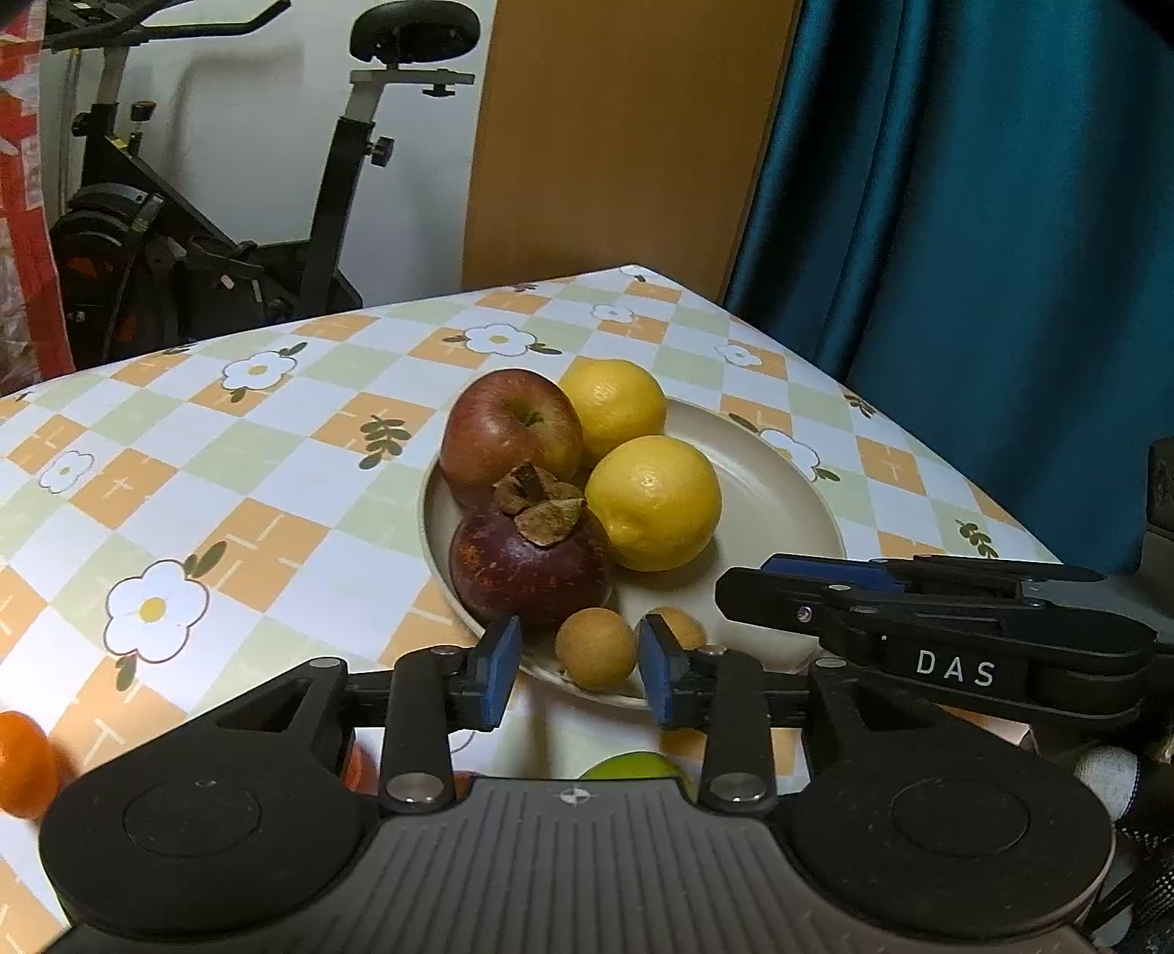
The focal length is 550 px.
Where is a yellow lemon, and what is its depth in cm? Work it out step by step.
Location: (654, 492)
Endpoints: (627, 441), (688, 561)
Size in the image = sqrt((688 - 627)^2 + (561 - 441)^2) = 135 px
Real size ≈ 5.4 cm
Distance = focal length * real size / size in the image = 550 * 5.4 / 135 = 22.0 cm
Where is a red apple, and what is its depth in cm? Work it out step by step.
Location: (511, 419)
Endpoints: (440, 449), (575, 414)
Size in the image = sqrt((575 - 440)^2 + (449 - 414)^2) = 139 px
Real size ≈ 6.1 cm
Distance = focal length * real size / size in the image = 550 * 6.1 / 139 = 24.1 cm
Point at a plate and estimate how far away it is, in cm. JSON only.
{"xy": [772, 511], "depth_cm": 28.1}
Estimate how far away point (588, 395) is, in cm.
26.2
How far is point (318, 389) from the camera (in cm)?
32.4
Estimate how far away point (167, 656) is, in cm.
17.1
